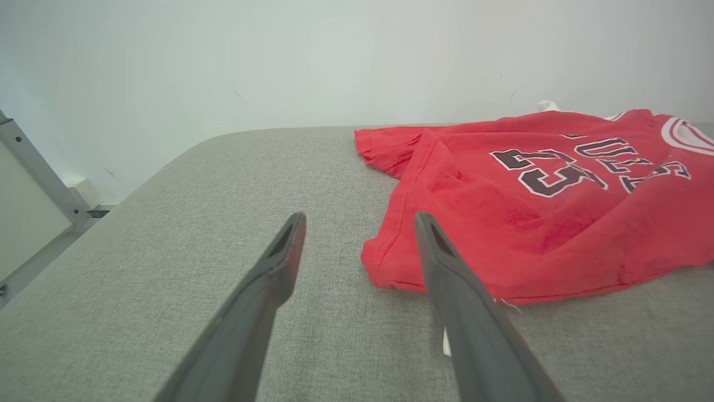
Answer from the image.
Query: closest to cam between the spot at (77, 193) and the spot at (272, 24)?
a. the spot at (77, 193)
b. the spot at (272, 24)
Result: b
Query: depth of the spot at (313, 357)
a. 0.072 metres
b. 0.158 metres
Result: b
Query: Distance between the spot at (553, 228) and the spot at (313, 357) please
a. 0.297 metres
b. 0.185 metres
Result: b
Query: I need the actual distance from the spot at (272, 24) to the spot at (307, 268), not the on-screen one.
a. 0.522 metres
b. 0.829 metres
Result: a
